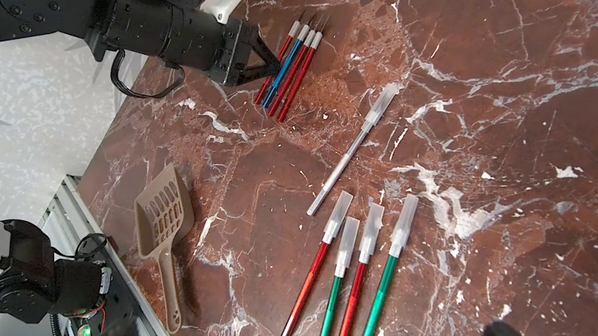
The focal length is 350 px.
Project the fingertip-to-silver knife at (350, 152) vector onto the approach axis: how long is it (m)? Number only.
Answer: 0.238
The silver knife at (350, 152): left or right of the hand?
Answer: right
